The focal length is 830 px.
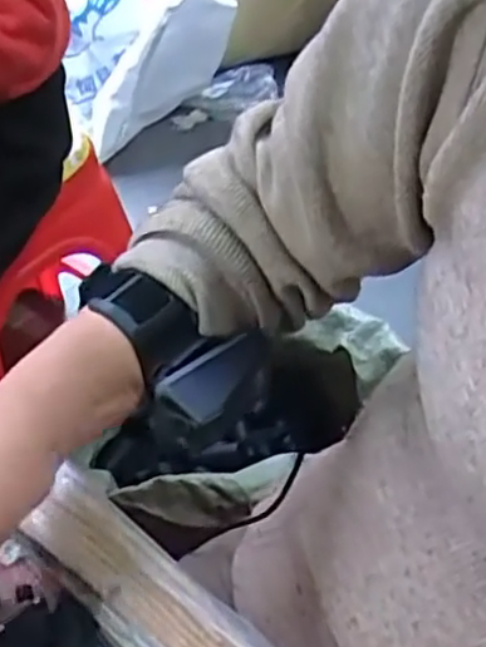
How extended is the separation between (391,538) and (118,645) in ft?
0.417

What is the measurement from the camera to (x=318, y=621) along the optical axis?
0.387 m

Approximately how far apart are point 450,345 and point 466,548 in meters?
0.104

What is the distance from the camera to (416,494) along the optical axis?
362 millimetres

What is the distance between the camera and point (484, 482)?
0.263 m

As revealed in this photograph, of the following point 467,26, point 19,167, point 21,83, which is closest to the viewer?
point 467,26

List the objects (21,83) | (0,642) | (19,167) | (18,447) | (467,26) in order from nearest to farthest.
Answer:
(467,26) < (18,447) < (0,642) < (21,83) < (19,167)

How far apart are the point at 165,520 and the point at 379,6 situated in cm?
48.2

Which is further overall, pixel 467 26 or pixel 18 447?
pixel 18 447

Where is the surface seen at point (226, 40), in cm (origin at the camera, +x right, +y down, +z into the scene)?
(-3.5, -52.4, 161.1)

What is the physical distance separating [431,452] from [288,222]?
4.80 inches

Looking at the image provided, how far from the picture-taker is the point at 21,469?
0.319 metres

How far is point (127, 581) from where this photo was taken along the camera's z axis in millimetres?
359

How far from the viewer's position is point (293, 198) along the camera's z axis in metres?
0.364

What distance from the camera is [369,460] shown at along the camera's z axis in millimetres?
398

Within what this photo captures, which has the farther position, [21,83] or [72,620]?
[21,83]

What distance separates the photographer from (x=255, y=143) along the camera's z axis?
1.321ft

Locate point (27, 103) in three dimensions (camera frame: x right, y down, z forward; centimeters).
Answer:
(-17.7, -17.7, 68.1)

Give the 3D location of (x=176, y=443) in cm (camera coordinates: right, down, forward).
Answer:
(-2.9, 5.2, 35.1)

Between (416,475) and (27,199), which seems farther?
(27,199)

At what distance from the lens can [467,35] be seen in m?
0.260

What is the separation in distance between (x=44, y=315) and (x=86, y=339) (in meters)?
1.082

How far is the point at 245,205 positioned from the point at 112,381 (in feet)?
0.333
